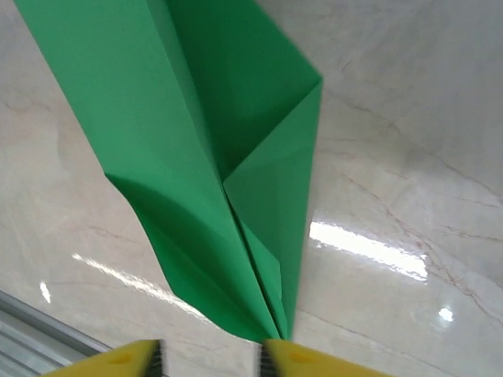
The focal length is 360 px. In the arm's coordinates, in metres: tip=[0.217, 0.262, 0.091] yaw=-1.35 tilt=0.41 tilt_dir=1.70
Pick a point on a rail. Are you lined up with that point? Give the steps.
Rail: pixel (7, 311)
Spot straight below the gripper: (272, 247)
Error right in the image ≈ -0.214 m
Error up in the image ≈ -0.113 m
Image right, in the arm's axes = (cos(yaw), sin(yaw)) = (cos(-1.35), sin(-1.35)) = (0.219, -0.976)
Image up, in the arm's axes = (-sin(yaw), cos(yaw)) = (0.976, 0.219)
Move = error right · image right + error up · image up = -0.214 · (0.219, -0.976) + (-0.113) · (0.976, 0.219) = (-0.157, 0.184) m
New position = tip + move = (0.217, 0.262) + (-0.157, 0.184) = (0.060, 0.446) m
Distance to move = √((-0.157)² + 0.184²) = 0.242 m
Lined up (within 0.02 m)? 0.242 ≥ 0.02, so no
